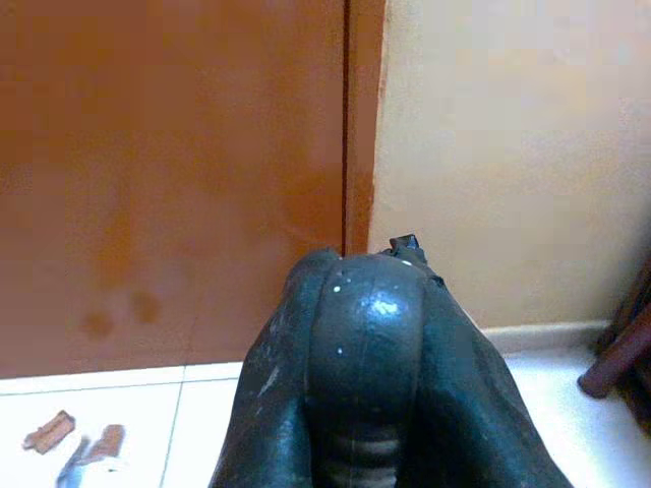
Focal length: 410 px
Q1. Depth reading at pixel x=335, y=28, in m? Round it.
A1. 0.42 m

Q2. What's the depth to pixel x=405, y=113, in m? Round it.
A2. 0.49 m

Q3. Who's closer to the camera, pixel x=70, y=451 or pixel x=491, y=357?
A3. pixel x=491, y=357

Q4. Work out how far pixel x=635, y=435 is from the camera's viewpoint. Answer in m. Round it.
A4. 0.78 m

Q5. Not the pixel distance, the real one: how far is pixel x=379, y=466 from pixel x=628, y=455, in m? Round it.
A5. 0.96 m

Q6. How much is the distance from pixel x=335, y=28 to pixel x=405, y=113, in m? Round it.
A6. 0.13 m

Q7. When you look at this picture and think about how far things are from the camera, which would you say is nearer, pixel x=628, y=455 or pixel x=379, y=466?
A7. pixel x=379, y=466

